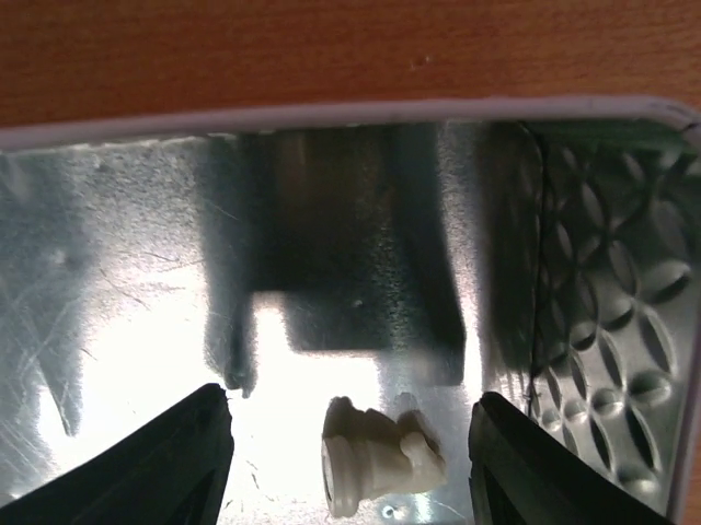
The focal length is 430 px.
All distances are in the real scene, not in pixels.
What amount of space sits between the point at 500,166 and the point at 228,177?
58 millimetres

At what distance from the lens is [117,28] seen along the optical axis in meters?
0.082

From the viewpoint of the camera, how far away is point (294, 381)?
0.346ft

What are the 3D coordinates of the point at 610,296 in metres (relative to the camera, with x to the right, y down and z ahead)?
(0.045, 0.006, 0.073)

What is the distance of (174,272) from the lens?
0.315ft

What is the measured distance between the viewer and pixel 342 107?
88 millimetres

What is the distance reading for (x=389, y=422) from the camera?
9.8 centimetres

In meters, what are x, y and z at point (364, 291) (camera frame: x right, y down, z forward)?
(0.003, 0.007, 0.099)

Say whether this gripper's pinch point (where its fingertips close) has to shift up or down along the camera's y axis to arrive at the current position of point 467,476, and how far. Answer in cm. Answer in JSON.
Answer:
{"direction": "down", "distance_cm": 2.7}

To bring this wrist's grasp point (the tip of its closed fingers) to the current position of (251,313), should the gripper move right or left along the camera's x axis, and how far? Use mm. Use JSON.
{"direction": "left", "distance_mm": 24}

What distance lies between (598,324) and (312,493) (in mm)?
86

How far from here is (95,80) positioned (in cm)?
8.4

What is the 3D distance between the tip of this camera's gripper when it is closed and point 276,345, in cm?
2.4

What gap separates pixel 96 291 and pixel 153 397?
0.097ft

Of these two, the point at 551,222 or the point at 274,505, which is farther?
the point at 274,505

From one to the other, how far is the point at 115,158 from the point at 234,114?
27mm

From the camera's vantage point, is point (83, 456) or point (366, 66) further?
point (83, 456)

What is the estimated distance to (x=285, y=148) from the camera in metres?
0.089

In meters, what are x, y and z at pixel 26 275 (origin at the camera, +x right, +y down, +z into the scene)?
(-0.072, 0.003, 0.094)

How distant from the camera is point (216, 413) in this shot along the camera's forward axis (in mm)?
82

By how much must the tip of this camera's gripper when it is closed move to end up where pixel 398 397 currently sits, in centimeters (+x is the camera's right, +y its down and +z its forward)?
(1.1, 0.2, 1.2)

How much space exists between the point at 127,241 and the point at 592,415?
0.102m

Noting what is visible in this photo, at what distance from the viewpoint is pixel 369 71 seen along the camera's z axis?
0.087 meters

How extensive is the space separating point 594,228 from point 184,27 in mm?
86

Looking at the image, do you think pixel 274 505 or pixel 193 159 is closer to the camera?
pixel 193 159
